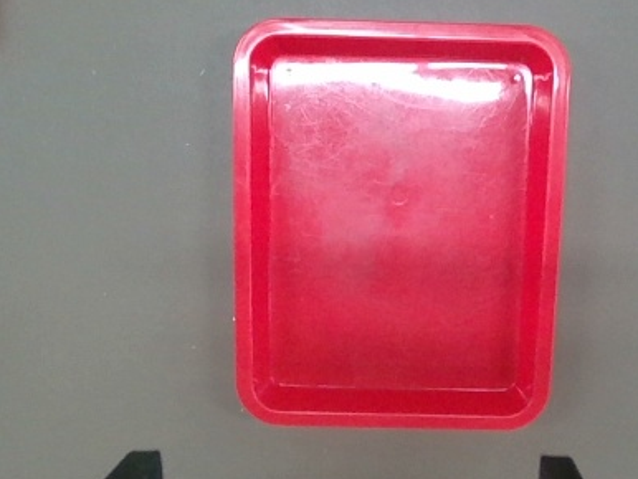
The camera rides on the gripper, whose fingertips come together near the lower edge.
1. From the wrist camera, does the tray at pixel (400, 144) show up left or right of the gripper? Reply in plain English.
Relative to the end effector, the tray at pixel (400, 144) falls on the right.
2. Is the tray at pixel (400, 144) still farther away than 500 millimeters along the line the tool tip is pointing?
No.
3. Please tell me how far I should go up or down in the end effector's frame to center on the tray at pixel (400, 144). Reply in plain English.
The up/down move of the end effector in its own frame that lines it up with the tray at pixel (400, 144) is 93 millimeters up.
